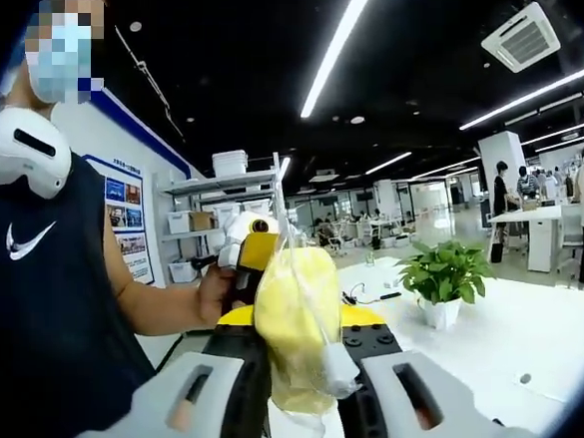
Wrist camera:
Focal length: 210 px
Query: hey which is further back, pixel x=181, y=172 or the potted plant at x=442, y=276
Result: Pixel x=181, y=172 is the farther one.
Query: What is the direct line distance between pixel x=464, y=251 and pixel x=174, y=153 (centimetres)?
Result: The distance is about 342.6 cm.
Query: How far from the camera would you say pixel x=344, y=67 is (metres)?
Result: It's about 1.811 m away.
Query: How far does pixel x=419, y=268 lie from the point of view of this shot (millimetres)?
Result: Looks like 608 mm.
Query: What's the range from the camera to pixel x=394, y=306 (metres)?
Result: Approximately 0.855 m.
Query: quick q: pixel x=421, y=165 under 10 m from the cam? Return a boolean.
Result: True
